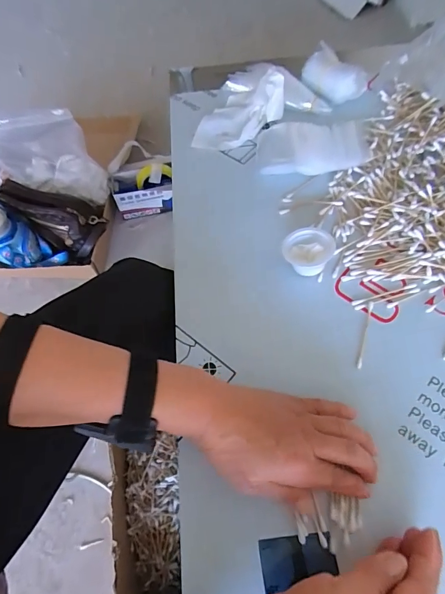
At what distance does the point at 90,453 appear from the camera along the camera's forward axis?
77.1 cm

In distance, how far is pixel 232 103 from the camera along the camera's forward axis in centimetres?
54.0

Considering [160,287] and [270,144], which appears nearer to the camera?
[160,287]

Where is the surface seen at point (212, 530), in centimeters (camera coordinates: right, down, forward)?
(-0.8, 19.7, 32.4)

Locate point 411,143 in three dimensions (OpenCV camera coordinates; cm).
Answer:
(23.4, -19.1, 47.8)

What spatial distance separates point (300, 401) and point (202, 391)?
91mm

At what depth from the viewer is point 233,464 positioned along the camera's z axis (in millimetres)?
290

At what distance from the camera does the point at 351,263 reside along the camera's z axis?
1.398 ft

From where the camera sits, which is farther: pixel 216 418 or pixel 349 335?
pixel 349 335

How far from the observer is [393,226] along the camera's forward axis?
434 mm

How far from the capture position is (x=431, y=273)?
0.41 m

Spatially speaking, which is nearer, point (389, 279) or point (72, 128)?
point (389, 279)

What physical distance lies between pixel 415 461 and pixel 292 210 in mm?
293

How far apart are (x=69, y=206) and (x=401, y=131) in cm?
69.6

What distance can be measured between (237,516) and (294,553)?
5.3 centimetres

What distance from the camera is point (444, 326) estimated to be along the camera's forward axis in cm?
38.9

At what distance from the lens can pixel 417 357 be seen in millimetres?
379

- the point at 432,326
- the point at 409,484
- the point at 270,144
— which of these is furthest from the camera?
the point at 270,144

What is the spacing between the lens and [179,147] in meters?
0.52

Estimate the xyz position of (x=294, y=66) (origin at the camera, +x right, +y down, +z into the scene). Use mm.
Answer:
(112, -360, 600)

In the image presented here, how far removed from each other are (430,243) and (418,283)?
0.05m

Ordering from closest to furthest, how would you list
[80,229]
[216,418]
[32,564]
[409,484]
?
[216,418] < [409,484] < [32,564] < [80,229]

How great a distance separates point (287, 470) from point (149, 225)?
2.894ft
